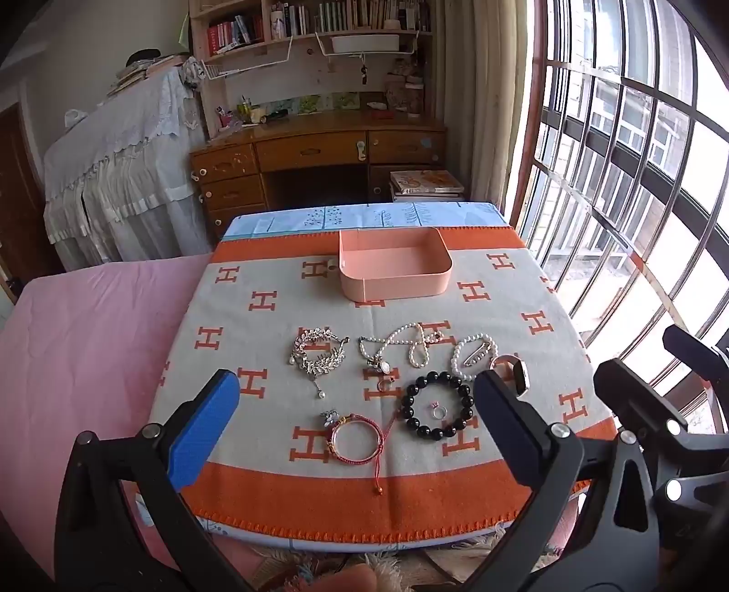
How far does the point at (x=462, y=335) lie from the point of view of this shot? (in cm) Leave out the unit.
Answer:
35.5
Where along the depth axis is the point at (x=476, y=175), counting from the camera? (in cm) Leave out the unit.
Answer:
78.1
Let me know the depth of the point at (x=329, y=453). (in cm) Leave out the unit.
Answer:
25.8
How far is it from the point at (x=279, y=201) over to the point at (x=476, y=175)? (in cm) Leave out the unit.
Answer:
92.3
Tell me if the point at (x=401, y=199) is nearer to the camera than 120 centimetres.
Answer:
Yep.
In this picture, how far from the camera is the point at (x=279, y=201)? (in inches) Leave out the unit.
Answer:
51.4
